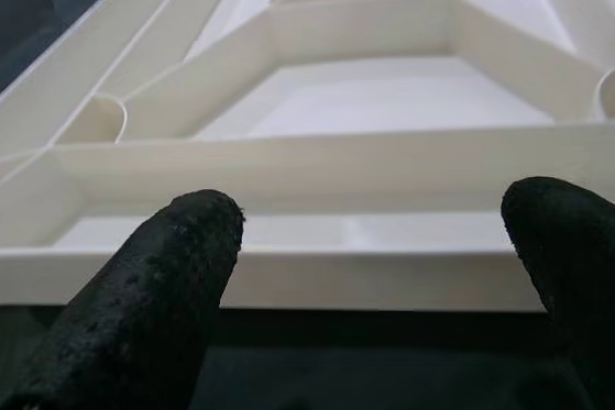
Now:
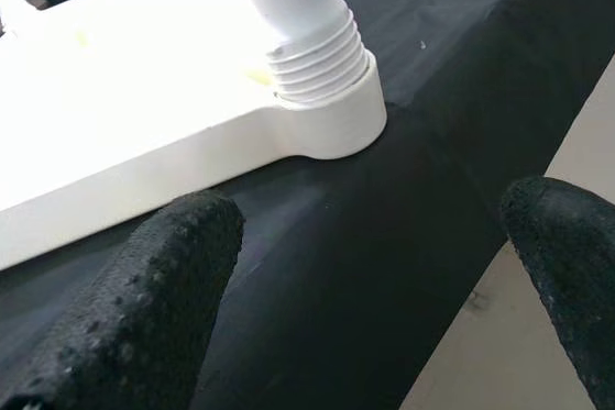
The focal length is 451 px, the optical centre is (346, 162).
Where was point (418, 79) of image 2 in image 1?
out of view
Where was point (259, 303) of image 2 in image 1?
out of view
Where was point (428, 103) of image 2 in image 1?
out of view
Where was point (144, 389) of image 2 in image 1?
on the gripper
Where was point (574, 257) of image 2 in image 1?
on the gripper
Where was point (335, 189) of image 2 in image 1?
out of view
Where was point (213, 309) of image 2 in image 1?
on the gripper
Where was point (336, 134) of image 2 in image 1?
out of view
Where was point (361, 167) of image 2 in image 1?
out of view
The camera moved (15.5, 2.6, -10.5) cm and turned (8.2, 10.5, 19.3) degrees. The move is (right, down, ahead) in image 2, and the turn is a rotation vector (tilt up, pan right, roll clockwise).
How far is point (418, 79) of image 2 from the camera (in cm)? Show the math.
Match in image 1: out of view, so can't triangulate
Estimated depth ≈ 27.3 cm
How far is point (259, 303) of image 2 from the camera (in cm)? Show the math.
Match in image 1: out of view, so can't triangulate
Estimated depth ≈ 19.9 cm
